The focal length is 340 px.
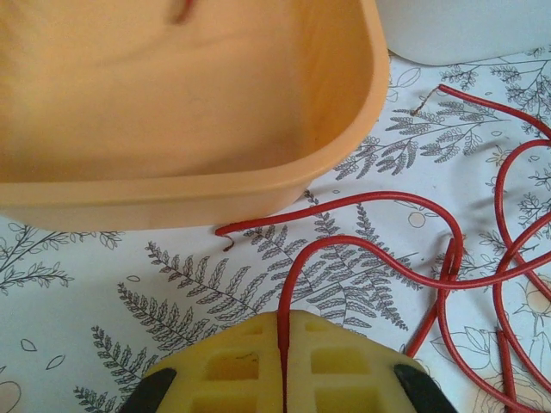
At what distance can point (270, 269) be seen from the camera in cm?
14.4

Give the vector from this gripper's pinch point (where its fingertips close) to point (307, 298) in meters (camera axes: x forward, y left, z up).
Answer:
(0.048, -0.011, -0.004)

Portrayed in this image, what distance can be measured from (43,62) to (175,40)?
0.065 m

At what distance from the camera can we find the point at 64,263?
0.445 feet

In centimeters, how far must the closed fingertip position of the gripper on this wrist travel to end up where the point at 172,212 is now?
5.3

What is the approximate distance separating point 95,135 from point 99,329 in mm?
86

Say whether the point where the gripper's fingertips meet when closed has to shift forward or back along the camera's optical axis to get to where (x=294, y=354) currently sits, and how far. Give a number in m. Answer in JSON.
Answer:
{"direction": "back", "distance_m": 0.025}

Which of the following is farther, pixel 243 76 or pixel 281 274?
pixel 243 76

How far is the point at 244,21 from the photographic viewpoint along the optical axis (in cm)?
18.7

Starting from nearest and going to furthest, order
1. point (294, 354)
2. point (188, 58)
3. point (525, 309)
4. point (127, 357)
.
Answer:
point (294, 354)
point (127, 357)
point (525, 309)
point (188, 58)

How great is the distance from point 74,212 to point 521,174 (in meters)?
0.205

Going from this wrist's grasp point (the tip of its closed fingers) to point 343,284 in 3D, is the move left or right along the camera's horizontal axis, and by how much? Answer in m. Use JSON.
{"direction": "right", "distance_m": 0.026}

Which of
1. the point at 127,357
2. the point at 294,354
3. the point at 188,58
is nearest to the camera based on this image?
the point at 294,354

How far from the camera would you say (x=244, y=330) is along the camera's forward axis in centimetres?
8.0

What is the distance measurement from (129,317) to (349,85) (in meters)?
0.122

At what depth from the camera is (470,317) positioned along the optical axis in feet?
0.478

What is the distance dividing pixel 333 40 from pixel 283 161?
5.6cm

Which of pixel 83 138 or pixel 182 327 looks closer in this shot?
pixel 182 327

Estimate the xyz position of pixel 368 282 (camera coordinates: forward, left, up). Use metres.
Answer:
(0.146, -0.040, -0.033)

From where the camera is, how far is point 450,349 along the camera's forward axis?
137 mm

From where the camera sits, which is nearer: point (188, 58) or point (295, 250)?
point (295, 250)

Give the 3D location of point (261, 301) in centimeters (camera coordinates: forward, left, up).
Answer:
(13.9, 0.7, -3.9)

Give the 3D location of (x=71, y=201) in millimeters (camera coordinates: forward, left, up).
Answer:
(79, 49, 1)

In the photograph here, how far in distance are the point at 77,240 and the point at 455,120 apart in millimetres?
197

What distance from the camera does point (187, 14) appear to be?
0.607 feet

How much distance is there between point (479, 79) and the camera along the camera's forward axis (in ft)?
0.646

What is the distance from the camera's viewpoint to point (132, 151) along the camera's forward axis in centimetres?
15.3
